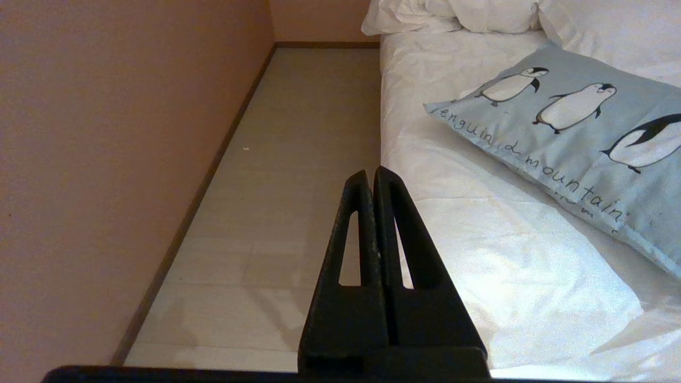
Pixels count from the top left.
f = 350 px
For this image, determine the depth of point x=19, y=242.
a: 1.06 meters b: 1.68 meters c: 0.42 meters d: 0.67 meters
d
Depth-wise, which is further back, point x=65, y=96 or point x=284, y=134?
a: point x=65, y=96 b: point x=284, y=134
b
Am I right that point x=578, y=355 is closer to the camera than point x=292, y=86, or not?
a: No b: Yes
b
Calculate the distance from point x=210, y=94 to point x=19, y=242.
a: 0.44 meters b: 0.96 meters
b
